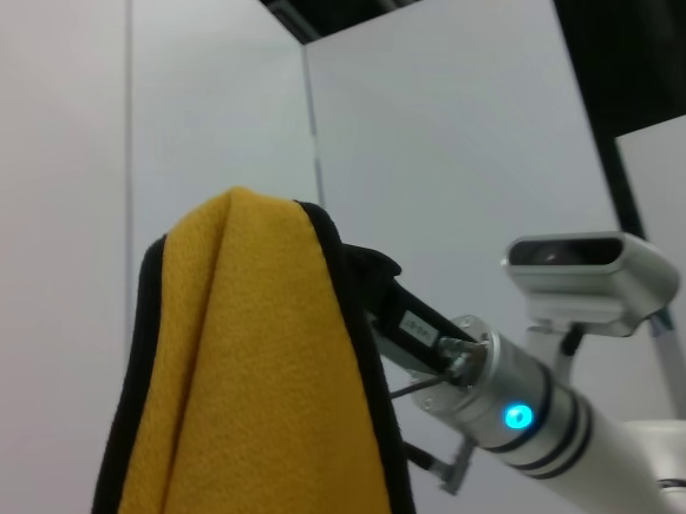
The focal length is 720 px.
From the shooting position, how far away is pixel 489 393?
1.037 ft

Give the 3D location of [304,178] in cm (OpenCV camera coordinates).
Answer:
(-5.2, -10.5, 95.4)

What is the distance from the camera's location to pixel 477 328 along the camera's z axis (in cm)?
32.7

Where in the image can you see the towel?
(254, 389)

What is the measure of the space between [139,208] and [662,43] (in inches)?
121.09

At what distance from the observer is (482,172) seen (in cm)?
93.5

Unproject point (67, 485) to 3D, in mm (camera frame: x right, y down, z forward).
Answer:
(-201, 167, 525)

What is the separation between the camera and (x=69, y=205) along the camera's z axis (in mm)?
601

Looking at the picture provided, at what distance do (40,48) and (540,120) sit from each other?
1.955ft

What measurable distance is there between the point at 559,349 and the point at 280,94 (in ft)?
2.327

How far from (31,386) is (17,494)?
7.7 centimetres

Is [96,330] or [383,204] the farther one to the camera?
[383,204]

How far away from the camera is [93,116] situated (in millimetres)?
647

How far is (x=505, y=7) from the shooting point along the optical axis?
1009 millimetres

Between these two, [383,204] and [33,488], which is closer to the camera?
[33,488]

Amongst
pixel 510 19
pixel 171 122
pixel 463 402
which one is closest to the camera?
pixel 463 402

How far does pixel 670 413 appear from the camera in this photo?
0.761m

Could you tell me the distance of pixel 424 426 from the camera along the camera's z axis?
2.797 ft
